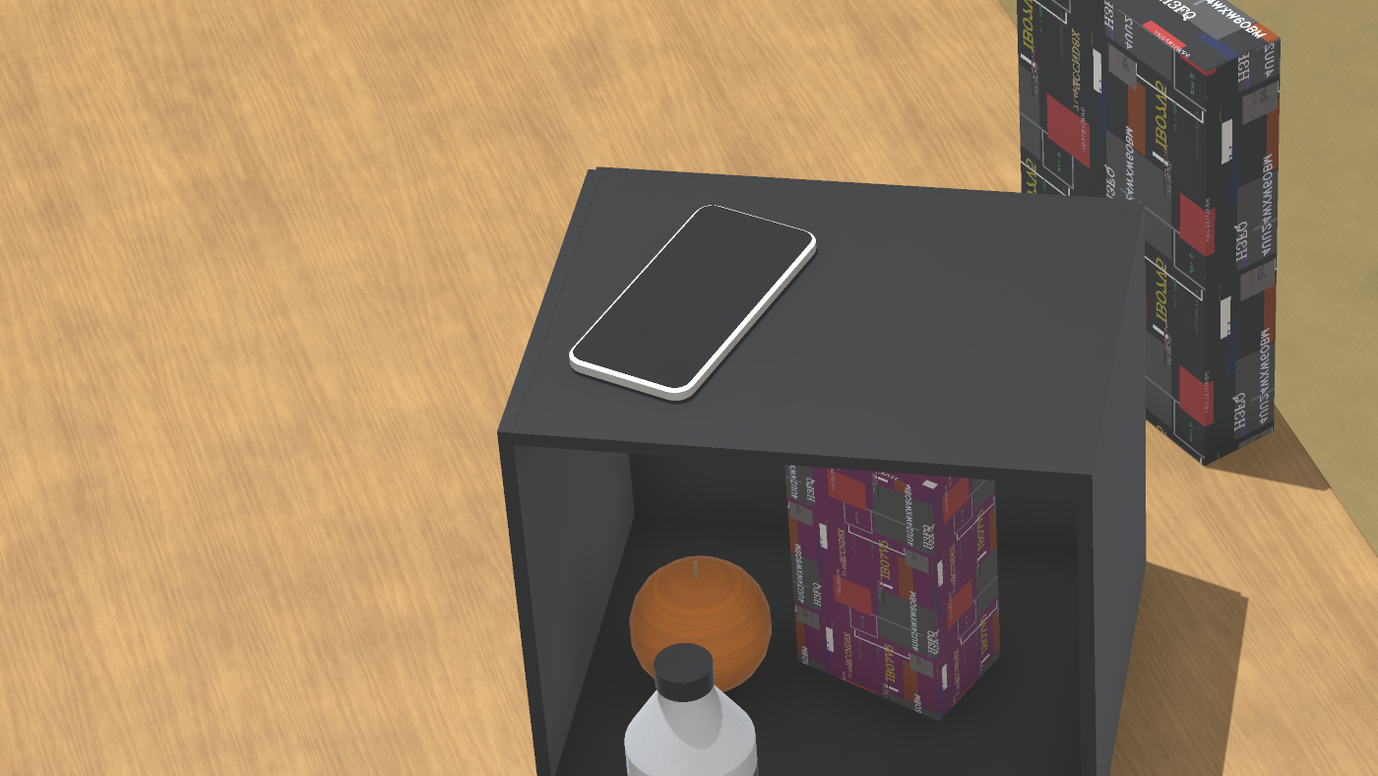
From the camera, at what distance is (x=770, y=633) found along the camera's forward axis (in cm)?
256.0

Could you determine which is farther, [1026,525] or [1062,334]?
[1026,525]

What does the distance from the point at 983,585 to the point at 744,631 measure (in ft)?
0.432

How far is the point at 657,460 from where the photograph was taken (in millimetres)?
2668

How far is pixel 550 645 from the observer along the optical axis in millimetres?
2499

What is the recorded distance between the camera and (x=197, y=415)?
280.9 cm

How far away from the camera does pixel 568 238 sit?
2.499m

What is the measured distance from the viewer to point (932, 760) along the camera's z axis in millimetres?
2522

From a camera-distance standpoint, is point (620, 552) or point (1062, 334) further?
point (620, 552)

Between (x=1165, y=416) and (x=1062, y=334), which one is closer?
(x=1062, y=334)

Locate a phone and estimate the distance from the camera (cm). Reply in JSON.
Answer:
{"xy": [693, 302], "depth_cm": 243.5}

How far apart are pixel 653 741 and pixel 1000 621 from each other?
31.1 centimetres

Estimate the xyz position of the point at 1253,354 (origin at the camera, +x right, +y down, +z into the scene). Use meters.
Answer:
(0.323, -0.019, 2.683)

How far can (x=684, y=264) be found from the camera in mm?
2461

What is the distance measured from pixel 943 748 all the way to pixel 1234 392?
1.007 feet

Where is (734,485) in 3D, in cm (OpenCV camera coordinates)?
(2.6, 5.5, 266.9)

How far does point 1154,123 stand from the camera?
8.548ft

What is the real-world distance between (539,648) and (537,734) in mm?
57
